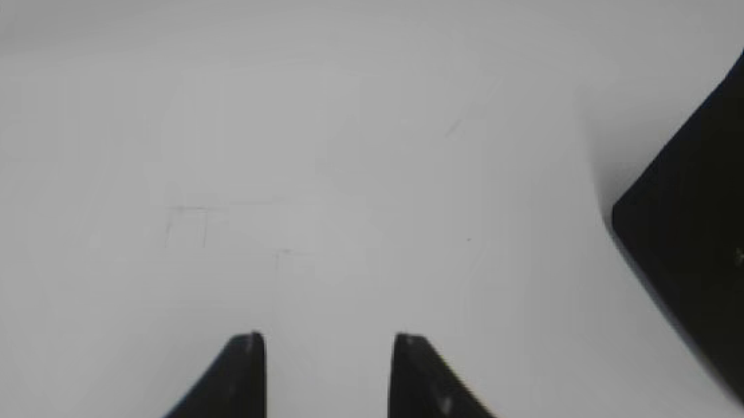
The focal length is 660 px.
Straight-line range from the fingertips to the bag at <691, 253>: 11.2 in.
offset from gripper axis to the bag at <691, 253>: 7.3 in to the right and 2.6 in down.
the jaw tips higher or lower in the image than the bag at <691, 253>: Lower.
